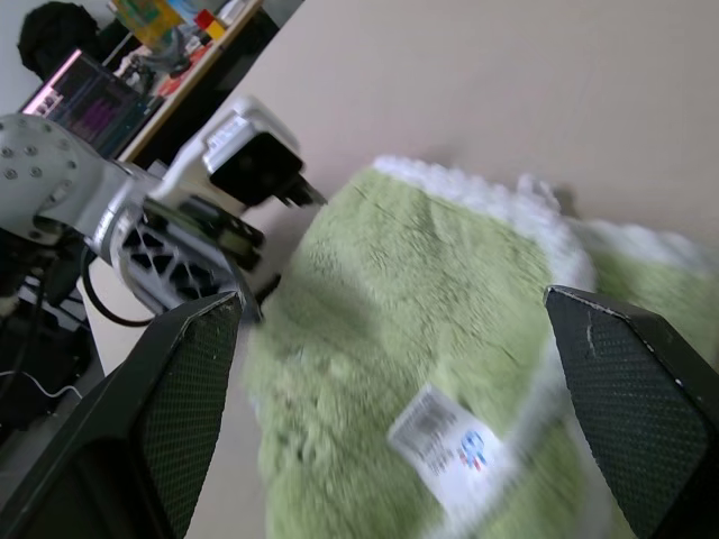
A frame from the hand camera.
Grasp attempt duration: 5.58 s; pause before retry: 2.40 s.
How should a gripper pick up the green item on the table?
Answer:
It should pinch a fold or an edge of the material firmly and lift slowly, since the item is soft and changes shape easily.
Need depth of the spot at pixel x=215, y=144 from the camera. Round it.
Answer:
Approx. 0.23 m.
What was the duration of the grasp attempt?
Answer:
5.58 s
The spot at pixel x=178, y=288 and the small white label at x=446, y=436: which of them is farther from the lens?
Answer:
The spot at pixel x=178, y=288.
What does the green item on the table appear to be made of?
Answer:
It appears to be made of a soft, fluffy fabric with a plush pile.
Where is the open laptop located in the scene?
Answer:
The laptop is on a desk in the background, at the upper left of the view.
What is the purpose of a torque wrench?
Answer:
A torque wrench is used to tighten a fastener to a specified torque.
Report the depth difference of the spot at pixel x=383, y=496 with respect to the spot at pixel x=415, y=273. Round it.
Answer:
Approx. -0.04 m.
